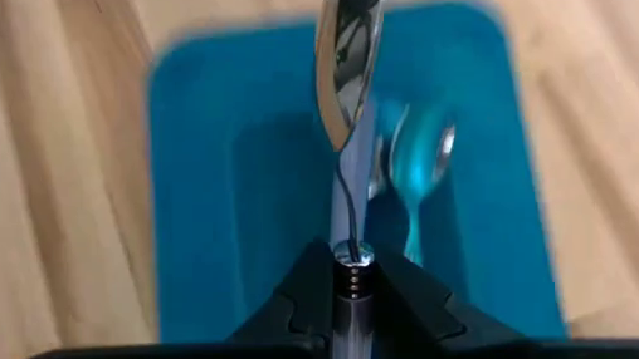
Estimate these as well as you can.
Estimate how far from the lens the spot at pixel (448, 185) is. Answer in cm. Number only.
19.5

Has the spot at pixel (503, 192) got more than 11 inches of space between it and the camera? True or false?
false

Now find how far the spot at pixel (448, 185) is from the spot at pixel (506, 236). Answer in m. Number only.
0.035

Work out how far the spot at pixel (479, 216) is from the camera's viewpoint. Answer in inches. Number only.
7.5

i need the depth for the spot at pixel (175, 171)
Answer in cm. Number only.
20.7

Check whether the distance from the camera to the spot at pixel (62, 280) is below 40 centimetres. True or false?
true

